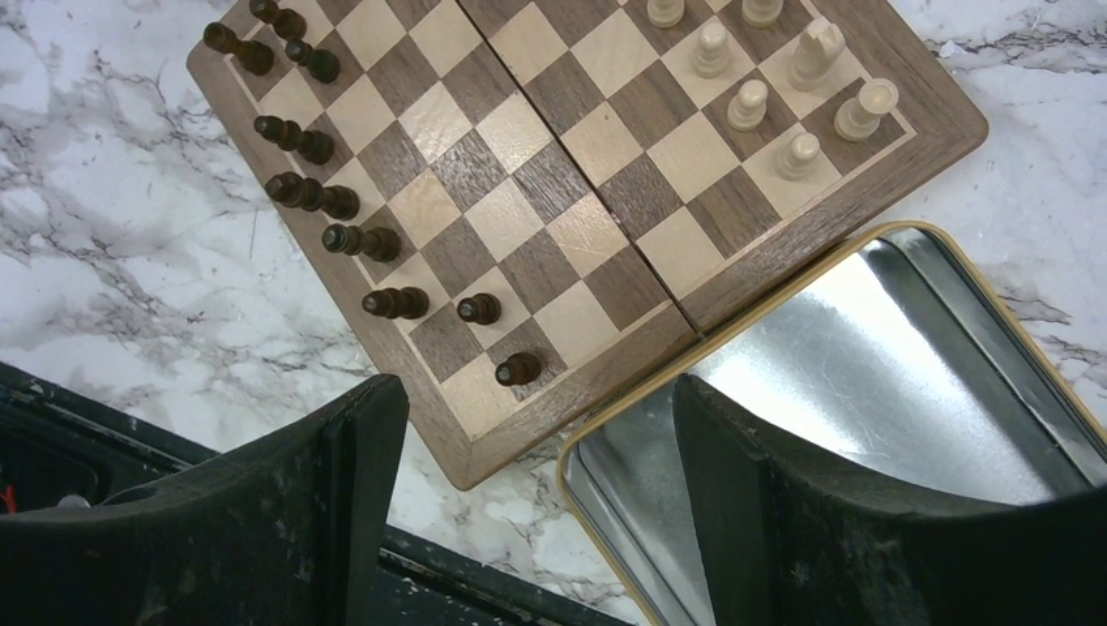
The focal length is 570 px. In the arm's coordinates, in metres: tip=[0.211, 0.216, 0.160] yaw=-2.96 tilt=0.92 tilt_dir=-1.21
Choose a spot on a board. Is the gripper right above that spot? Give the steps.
Board: at (563, 181)
Going straight down, the gripper lands at: (608, 362)
Gap right in the image ≈ -0.019 m
Gap up in the image ≈ 0.085 m
Image right, in the arm's axes = (cos(yaw), sin(yaw)) = (cos(-2.96), sin(-2.96)) = (-0.984, -0.181)
Image up, in the arm's axes = (-sin(yaw), cos(yaw)) = (0.181, -0.984)
Move = gap right × image right + gap up × image up = -0.019 × (-0.984, -0.181) + 0.085 × (0.181, -0.984) = (0.034, -0.080) m
Goal = tip + move = (0.211, 0.216) + (0.034, -0.080) = (0.245, 0.136) m
Length of the move = √(0.034² + (-0.080)²) = 0.087 m
Lined up (within 0.02 m)? 0.087 ≥ 0.02, so no
